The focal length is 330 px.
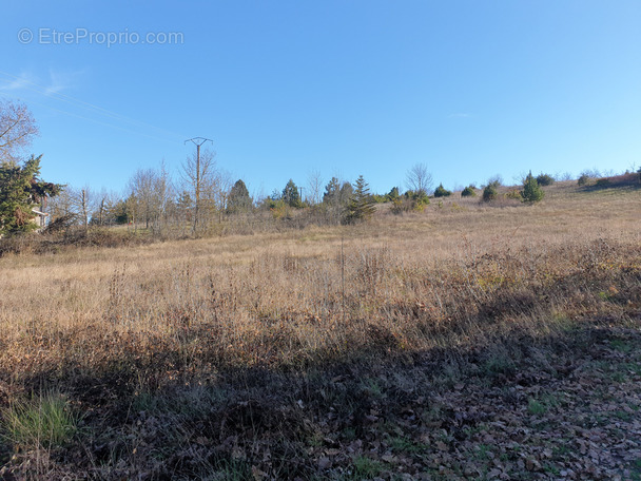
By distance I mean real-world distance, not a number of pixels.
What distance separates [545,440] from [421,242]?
47.6 ft

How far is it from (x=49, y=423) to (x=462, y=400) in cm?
411

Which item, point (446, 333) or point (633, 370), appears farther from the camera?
point (446, 333)

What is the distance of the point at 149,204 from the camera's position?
1593 inches

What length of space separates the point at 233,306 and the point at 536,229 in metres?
21.3

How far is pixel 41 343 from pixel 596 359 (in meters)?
7.60

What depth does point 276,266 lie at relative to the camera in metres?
11.1

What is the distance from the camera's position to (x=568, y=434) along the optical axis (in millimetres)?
2670

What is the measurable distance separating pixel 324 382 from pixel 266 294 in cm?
321

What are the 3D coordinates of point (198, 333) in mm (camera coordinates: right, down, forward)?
(-1955, 1498, 5324)

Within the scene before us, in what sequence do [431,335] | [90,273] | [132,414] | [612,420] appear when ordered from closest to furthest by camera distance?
[612,420]
[132,414]
[431,335]
[90,273]

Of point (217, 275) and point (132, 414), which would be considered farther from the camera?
point (217, 275)

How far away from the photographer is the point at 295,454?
106 inches

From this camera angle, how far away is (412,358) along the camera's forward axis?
182 inches

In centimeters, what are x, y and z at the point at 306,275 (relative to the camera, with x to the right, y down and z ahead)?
(-37, 92, 860)

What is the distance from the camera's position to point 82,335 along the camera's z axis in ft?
17.1

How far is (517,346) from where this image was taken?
463 centimetres

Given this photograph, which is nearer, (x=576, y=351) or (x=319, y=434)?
(x=319, y=434)

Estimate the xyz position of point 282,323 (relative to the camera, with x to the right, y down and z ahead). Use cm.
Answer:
(-66, 143, 571)

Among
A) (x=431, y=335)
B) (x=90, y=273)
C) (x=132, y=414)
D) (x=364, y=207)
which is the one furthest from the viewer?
(x=364, y=207)

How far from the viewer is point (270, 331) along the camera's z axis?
5508mm

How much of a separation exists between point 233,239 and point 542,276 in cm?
2184

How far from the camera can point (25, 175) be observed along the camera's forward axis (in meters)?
23.4
